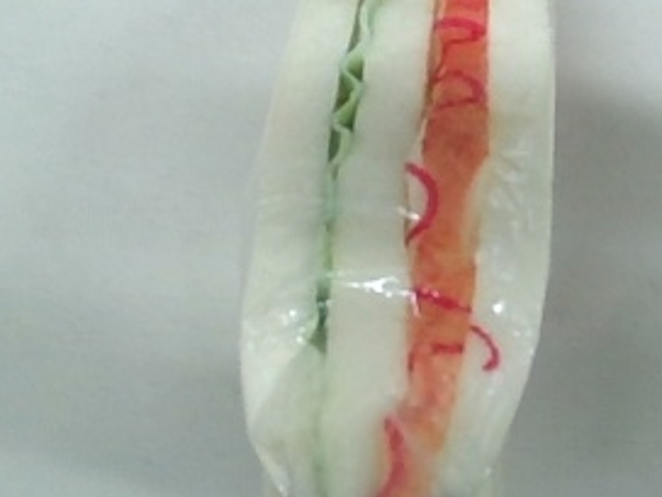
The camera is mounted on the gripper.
Q: I'm trying to figure out if the point at (534,432) or the point at (522,110) is closer to the camera. Which?
A: the point at (522,110)
Q: Taking the point at (349,388) as the reference, how far behind it is the point at (52,447) in depth?
A: 0.147 meters
Q: For this photo, is the point at (376,313) or the point at (203,303) closer to the camera?
A: the point at (376,313)
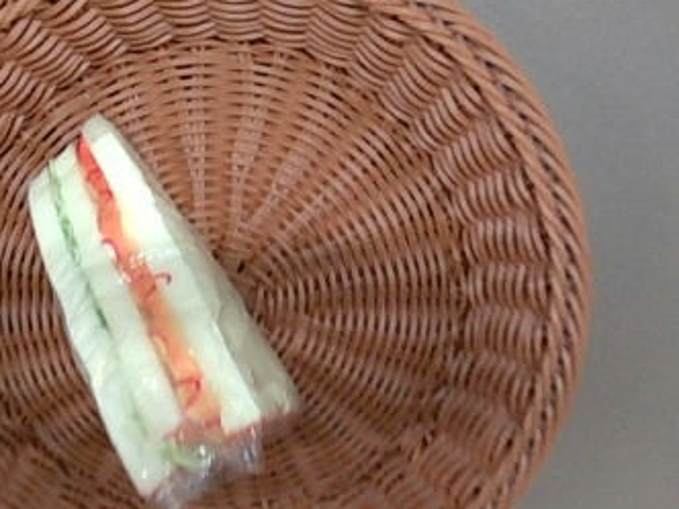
Q: I'm trying to figure out if the sandwich @ (154,317) or the point at (549,176) is closer to the camera. Which?
A: the sandwich @ (154,317)
Q: For this photo, is the point at (9,25) or the basket @ (426,172) closer to the camera?
A: the point at (9,25)
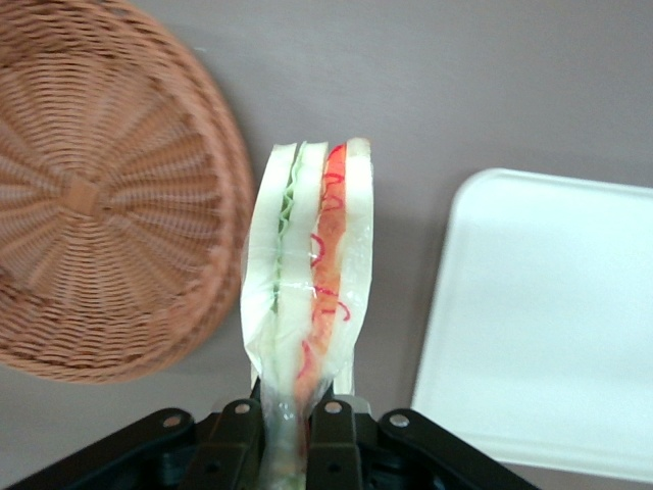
Q: I'm trying to figure out if the sandwich @ (309,287) or the cream tray @ (551,316) is closer to the camera. Which?
A: the sandwich
Q: For this photo, is the reddish-brown wicker basket @ (97,194) or the point at (360,199) closer to the camera?
A: the point at (360,199)
